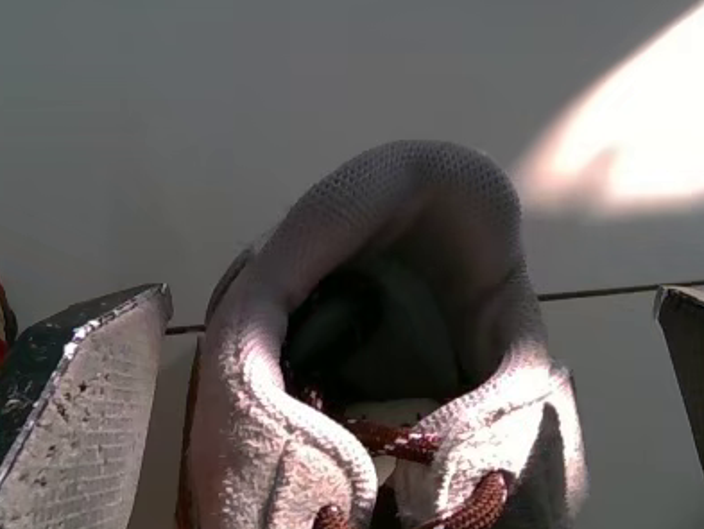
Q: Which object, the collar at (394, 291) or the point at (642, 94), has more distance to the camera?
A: The point at (642, 94)
